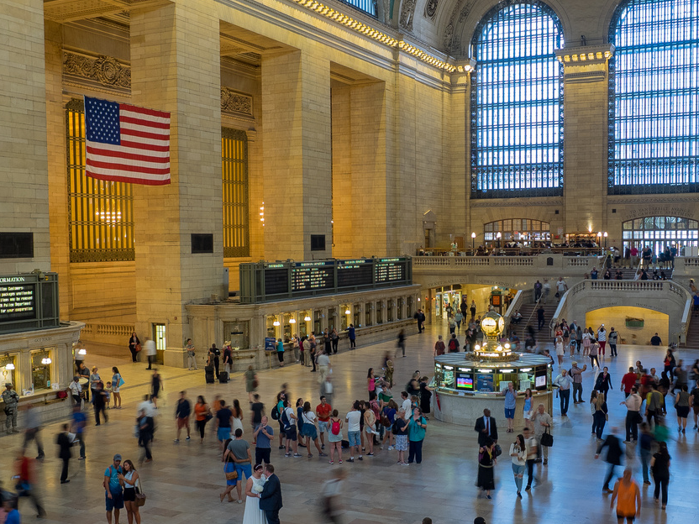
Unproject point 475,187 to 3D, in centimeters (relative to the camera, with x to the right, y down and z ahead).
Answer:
(757, -444, 4837)

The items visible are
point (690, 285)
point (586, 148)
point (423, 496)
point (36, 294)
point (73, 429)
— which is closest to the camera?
point (423, 496)

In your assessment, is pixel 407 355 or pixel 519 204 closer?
pixel 407 355

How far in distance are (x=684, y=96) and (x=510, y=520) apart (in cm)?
3769

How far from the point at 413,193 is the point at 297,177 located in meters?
11.2

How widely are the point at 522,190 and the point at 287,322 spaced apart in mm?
23569

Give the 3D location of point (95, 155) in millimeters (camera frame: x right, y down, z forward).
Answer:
(-6806, -2837, 22279)

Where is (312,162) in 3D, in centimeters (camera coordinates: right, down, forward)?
(-152, -409, 3373)

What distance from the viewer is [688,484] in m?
12.8

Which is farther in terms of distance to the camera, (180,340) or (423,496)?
(180,340)

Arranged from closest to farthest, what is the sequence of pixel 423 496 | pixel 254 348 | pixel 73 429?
1. pixel 423 496
2. pixel 73 429
3. pixel 254 348

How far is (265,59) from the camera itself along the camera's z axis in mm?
33374

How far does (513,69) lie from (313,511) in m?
39.3

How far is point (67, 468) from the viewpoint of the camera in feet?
45.1

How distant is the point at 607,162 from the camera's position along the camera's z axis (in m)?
44.8

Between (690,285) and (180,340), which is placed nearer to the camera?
(180,340)

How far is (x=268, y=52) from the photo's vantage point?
3309cm

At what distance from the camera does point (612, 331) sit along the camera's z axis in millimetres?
26864

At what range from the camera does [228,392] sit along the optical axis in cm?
2159

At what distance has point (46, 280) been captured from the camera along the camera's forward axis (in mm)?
19391

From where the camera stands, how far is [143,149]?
23.7m

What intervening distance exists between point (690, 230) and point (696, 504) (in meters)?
34.2

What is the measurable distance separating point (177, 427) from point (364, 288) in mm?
17234
